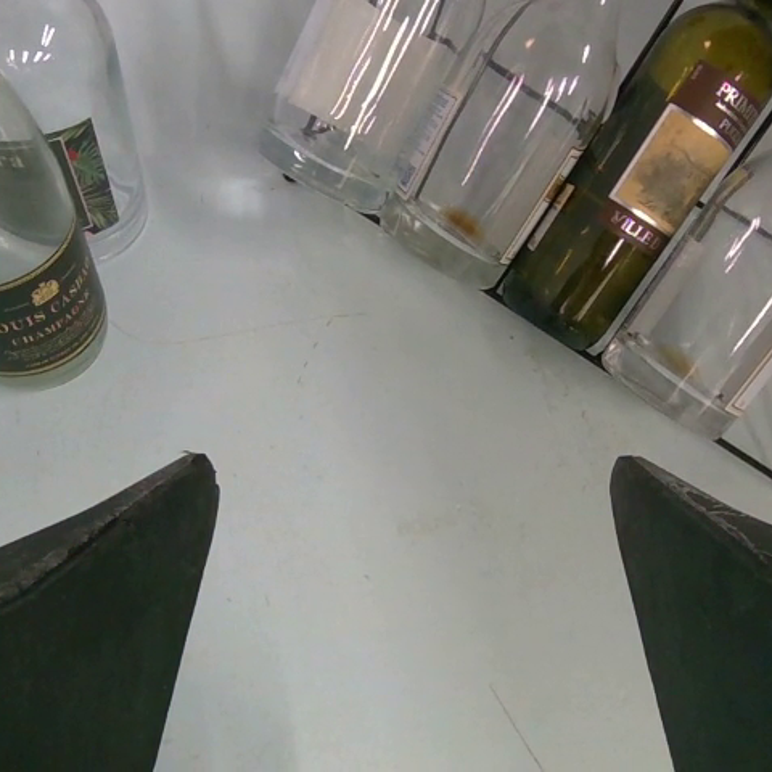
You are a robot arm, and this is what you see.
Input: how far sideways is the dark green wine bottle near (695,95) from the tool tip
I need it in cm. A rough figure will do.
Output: right: 15 centimeters
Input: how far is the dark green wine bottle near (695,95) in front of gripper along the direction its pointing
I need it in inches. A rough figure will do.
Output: 11 inches
